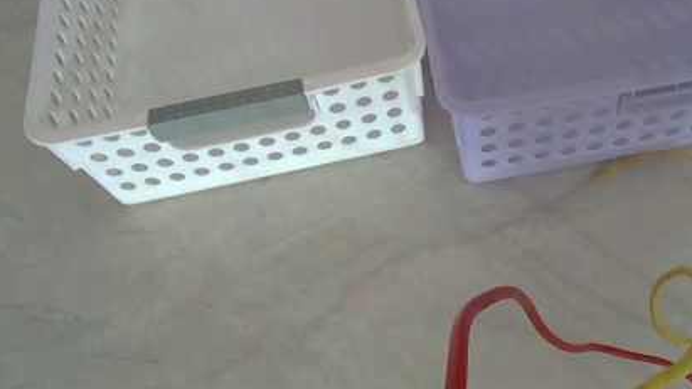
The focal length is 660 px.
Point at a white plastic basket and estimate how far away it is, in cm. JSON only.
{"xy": [228, 37], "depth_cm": 45.9}
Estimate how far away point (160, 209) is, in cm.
40.2
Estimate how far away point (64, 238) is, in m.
0.399
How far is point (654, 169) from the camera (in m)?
0.385
